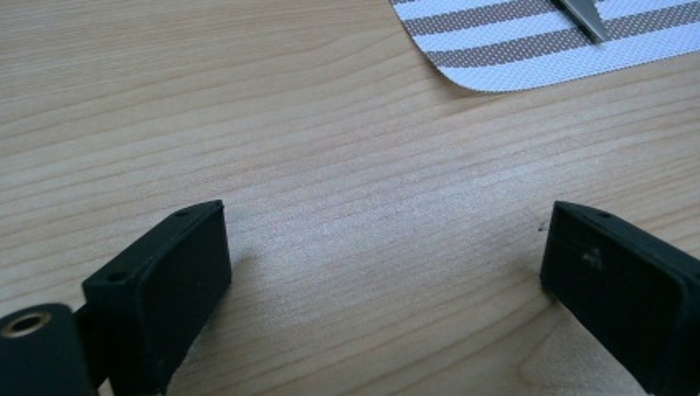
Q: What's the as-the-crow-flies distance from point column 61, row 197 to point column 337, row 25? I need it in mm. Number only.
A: 117
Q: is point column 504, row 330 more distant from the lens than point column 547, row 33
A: no
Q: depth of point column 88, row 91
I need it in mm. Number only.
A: 131
